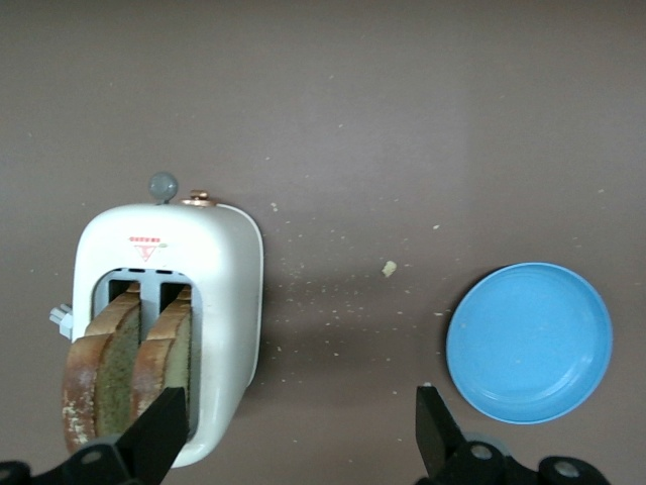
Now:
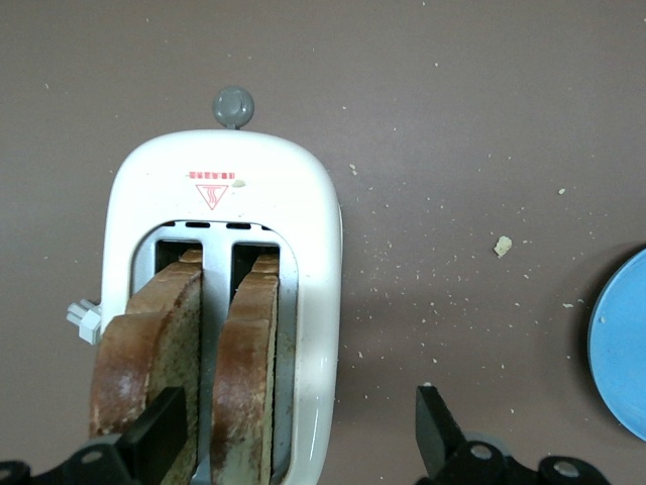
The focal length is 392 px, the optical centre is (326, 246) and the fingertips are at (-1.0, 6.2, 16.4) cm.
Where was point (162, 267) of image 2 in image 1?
[114, 296]
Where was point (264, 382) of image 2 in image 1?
[161, 377]
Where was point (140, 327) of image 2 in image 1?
[91, 345]
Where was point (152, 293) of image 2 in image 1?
[102, 321]
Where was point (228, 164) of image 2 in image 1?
[156, 232]
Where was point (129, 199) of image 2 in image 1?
[90, 253]
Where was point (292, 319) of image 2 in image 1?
[199, 333]
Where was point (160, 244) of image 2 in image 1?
[113, 281]
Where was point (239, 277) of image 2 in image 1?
[165, 305]
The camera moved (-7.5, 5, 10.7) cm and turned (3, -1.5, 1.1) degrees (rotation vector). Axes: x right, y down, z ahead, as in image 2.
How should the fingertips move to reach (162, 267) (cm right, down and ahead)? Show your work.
Same point in image 1: (114, 296)
Lens distortion: small
With the camera's turn undone = (114, 296) rotated by (-3, 1.5, -1.1) degrees = (127, 320)
Disparity in y = 320 - 267 = 53 px
Pixels from centre = 320 - 246 = 74 px
Depth = (focal length * move down - pixels from centre * move ahead) / disparity = (392 * 5 - 74 * 10.7) / 53 = (1960 - 791.8) / 53 = 1168.2 / 53 = 22.0 cm
Right of the camera = (x - centre x) * depth / focal length = (162 - 326) * 22.0 / 392 = -9.2 cm
Down from the camera = (y - centre y) * depth / focal length = (267 - 246) * 22.0 / 392 = 1.2 cm
From the fingertips = (right, down, depth) - fingertips = (-9.2, 1.2, 22.0) - (-1.0, 6.2, 16.4) = (-8.2, -5.0, 5.6) cm
Would the fingertips close on that exact spot? no
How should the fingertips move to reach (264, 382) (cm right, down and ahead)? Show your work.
Same point in image 1: (161, 377)
Lens distortion: small
With the camera's turn undone = (161, 377) rotated by (-3, 1.5, -1.1) degrees = (173, 402)
Disparity in x = 173 - 264 = -91 px
Pixels from centre = 173 - 326 = -153 px
Depth = (focal length * move right - pixels from centre * move ahead) / disparity = (392 * (-7.5) - (-153) * 10.7) / (-91) = (-2940 - (-1637.1)) / (-91) = -1302.9 / (-91) = 14.3 cm
Right of the camera = (x - centre x) * depth / focal length = (264 - 326) * 14.3 / 392 = -2.3 cm
Down from the camera = (y - centre y) * depth / focal length = (382 - 246) * 14.3 / 392 = 5.0 cm
From the fingertips = (right, down, depth) - fingertips = (-2.3, 5.0, 14.3) - (-1.0, 6.2, 16.4) = (-1.3, -1.2, -2.1) cm
Would the fingertips close on that exact spot? maybe
